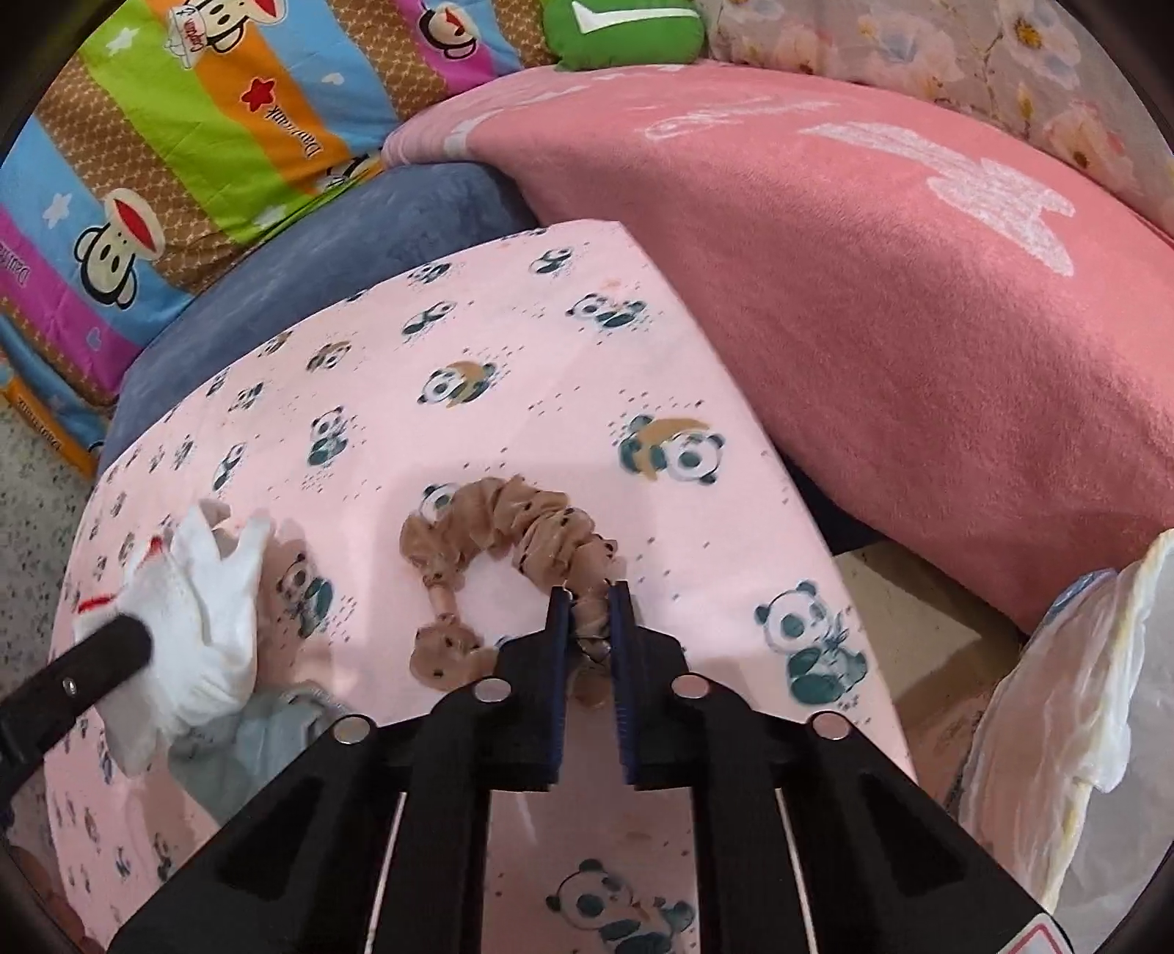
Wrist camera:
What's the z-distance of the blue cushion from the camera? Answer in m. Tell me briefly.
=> Somewhere near 0.452 m.
